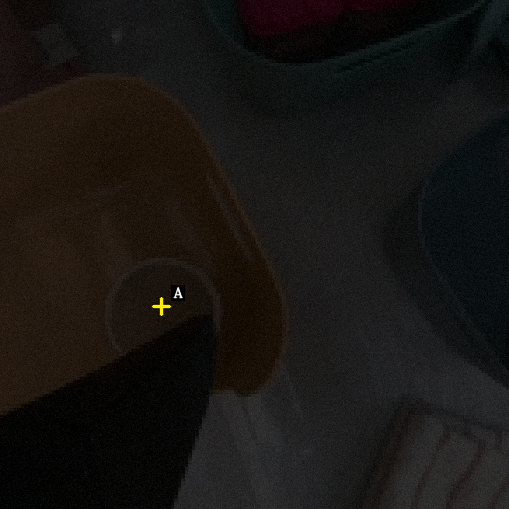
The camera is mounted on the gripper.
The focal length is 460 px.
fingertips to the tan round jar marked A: 16.1 cm
